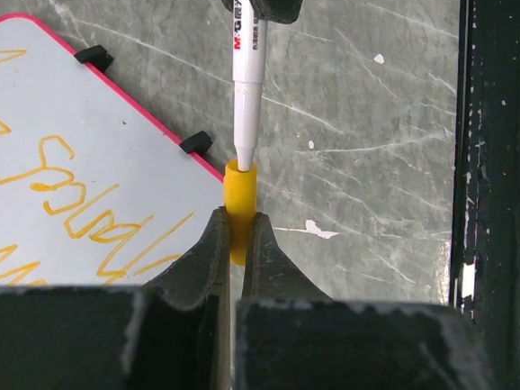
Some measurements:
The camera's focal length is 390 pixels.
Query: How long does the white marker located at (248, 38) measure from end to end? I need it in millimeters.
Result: 51 mm
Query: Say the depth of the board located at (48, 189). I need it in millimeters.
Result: 329 mm
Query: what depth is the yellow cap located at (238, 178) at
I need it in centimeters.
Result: 13 cm
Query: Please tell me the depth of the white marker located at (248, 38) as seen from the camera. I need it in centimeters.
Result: 11 cm
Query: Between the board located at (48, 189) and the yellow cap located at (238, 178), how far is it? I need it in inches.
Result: 10 in
